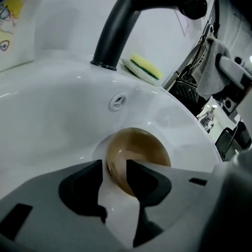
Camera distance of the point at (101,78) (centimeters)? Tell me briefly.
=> The estimated depth of the point at (101,78) from the camera is 7.4 cm.
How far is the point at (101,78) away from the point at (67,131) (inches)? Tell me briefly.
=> The Euclidean distance from the point at (101,78) to the point at (67,131) measures 3.0 in.
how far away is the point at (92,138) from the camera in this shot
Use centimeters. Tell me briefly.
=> The point at (92,138) has a depth from the camera of 10.8 cm.
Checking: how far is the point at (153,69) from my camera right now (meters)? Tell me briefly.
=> In this image, the depth of the point at (153,69) is roughly 0.174 m.
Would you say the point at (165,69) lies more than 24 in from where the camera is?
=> no
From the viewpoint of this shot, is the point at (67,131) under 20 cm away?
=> yes
